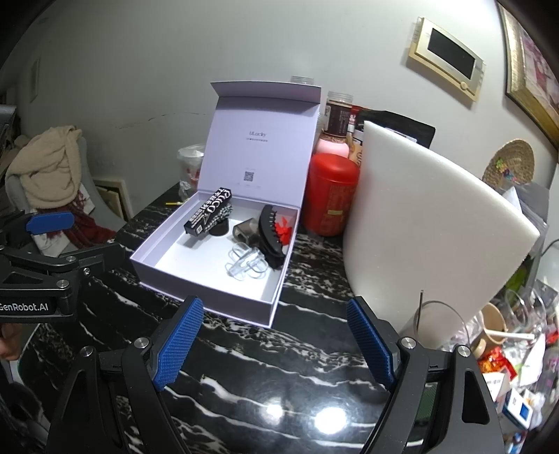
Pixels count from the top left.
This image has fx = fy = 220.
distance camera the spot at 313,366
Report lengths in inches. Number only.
9.3
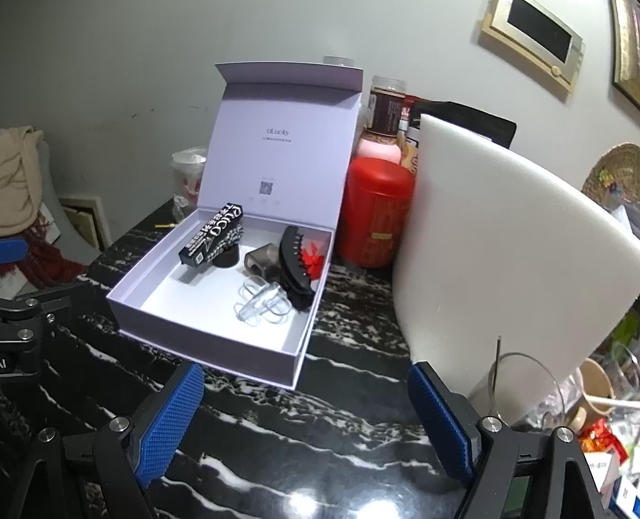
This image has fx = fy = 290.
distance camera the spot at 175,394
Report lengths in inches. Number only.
3.0
